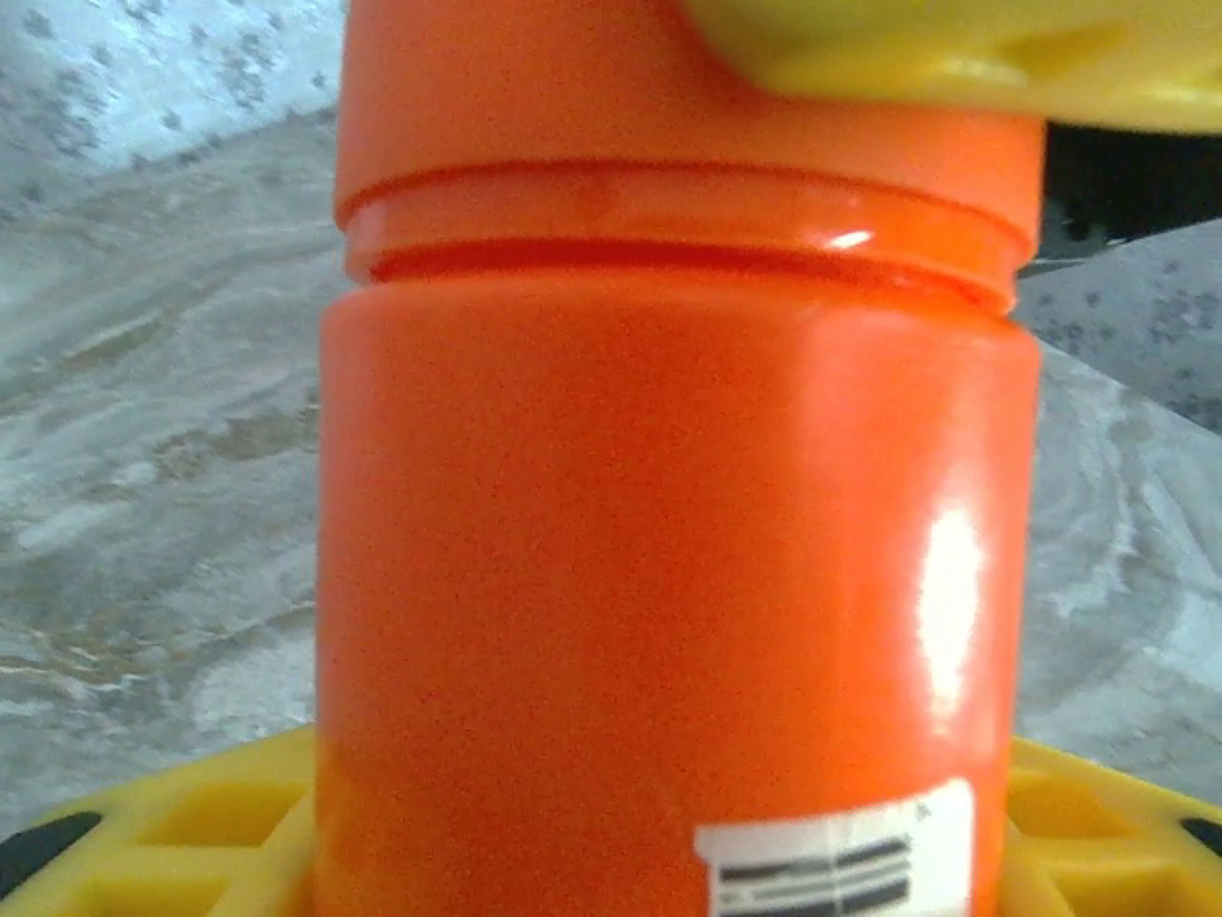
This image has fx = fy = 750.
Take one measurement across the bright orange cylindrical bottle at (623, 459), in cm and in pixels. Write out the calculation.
Physical span ≈ 5.3 cm
Edge pixels: (324, 455), (1028, 466)
Span in pixels = √((1028 - 324)² + (466 - 455)²) = 704 px
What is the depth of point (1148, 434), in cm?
50.5
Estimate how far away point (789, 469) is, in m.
0.046
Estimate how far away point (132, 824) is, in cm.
6.1
